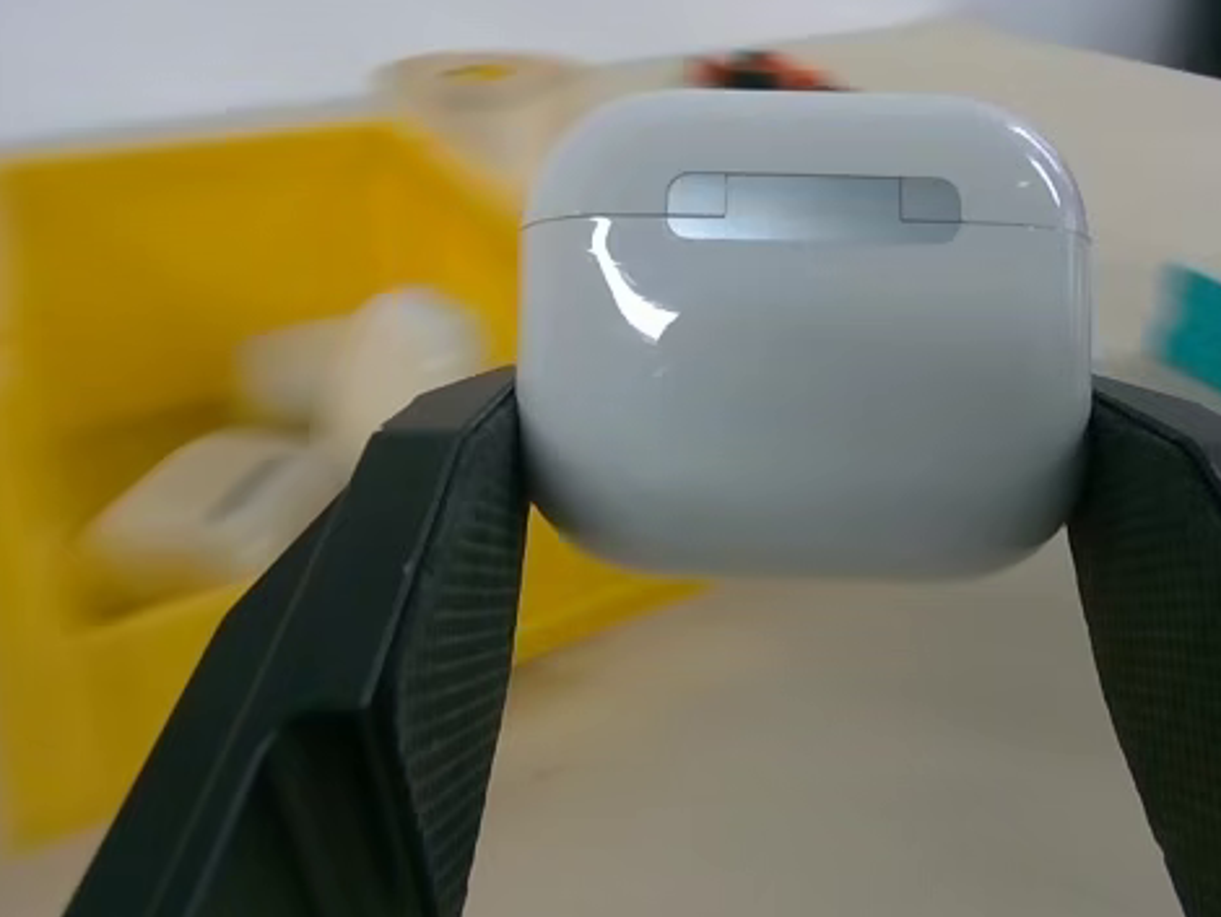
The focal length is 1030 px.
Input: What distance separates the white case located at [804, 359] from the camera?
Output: Measured from the camera, the white case located at [804, 359] is 3.5 inches away.
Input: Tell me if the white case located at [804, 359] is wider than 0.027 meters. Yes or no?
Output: yes
